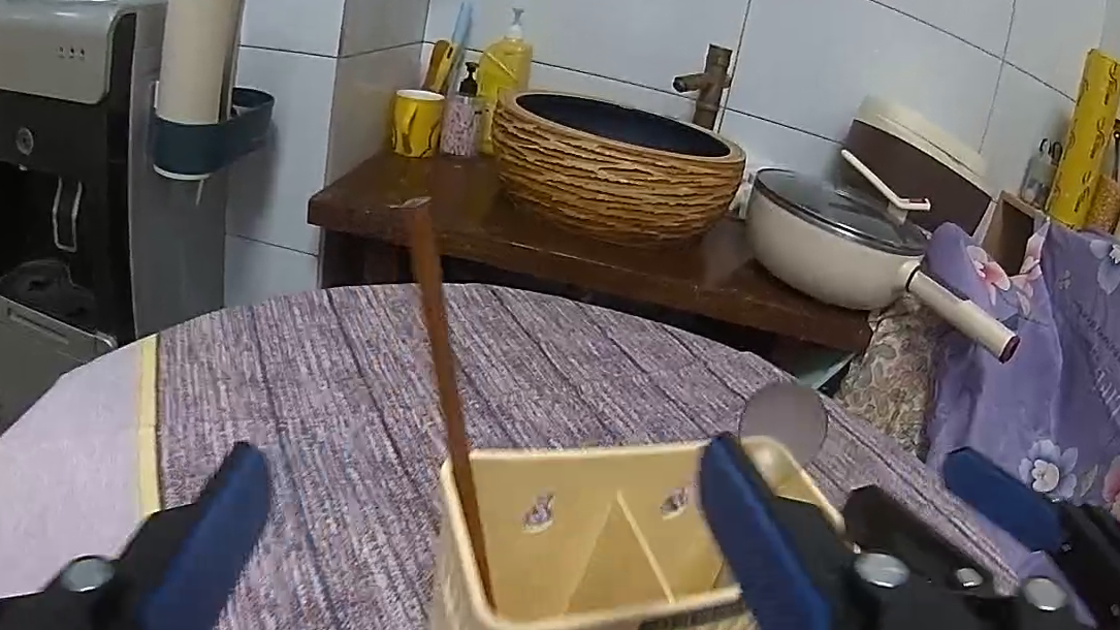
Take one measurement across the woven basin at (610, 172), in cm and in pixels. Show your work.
True size ≈ 33.9 cm
Opposite edges: (494, 141), (729, 203)
Apparent size = √((729 - 494)² + (203 - 141)²) = 243 px
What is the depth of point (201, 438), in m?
0.38
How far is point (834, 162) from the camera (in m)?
1.10
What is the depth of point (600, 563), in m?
0.23
